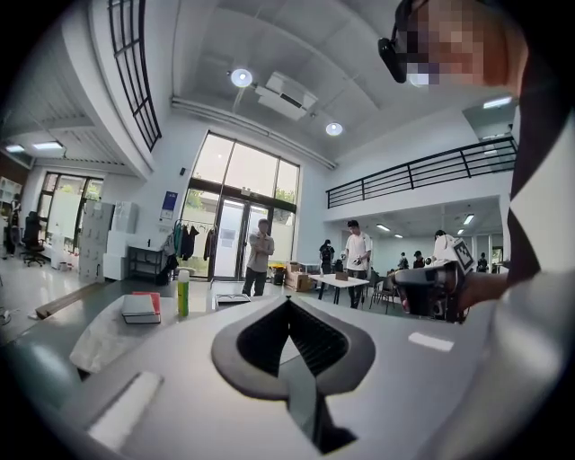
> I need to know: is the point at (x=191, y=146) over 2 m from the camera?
yep
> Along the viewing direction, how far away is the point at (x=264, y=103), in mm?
3168 mm
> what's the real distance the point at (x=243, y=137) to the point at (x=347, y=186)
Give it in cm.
403.2 cm
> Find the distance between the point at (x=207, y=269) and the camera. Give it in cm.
334.4 cm
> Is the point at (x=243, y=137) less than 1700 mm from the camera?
nope
